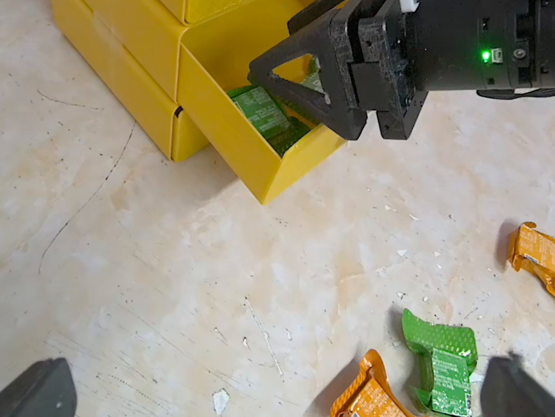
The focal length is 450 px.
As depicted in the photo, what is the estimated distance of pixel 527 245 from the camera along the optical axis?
442 millimetres

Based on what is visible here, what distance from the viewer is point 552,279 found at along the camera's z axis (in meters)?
0.441

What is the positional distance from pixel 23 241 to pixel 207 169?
158 mm

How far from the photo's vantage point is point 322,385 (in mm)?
354

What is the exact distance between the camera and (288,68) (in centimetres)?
30.8

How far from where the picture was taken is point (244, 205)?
15.99 inches

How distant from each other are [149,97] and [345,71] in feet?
0.638

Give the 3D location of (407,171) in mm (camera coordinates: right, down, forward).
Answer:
(136, -40, 474)

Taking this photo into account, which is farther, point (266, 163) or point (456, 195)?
point (456, 195)

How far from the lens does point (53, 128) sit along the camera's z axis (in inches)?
15.52

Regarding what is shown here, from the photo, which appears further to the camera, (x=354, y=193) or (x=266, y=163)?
(x=354, y=193)

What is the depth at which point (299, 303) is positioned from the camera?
1.238 ft

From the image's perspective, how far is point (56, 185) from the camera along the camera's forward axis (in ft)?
1.215

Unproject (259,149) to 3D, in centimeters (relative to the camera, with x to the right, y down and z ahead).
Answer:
(-1.1, -3.7, 28.0)

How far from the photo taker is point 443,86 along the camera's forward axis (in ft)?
0.741

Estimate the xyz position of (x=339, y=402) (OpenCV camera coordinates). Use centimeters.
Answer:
(4.3, 12.3, 33.7)

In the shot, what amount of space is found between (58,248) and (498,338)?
0.369 metres

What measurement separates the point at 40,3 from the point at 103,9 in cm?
18.4

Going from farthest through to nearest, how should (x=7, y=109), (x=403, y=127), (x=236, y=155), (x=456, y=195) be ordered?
(x=456, y=195)
(x=7, y=109)
(x=236, y=155)
(x=403, y=127)

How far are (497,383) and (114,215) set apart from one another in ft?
1.080

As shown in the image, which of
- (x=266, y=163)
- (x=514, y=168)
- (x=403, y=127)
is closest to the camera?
(x=403, y=127)

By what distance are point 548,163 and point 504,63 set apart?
39.7 centimetres
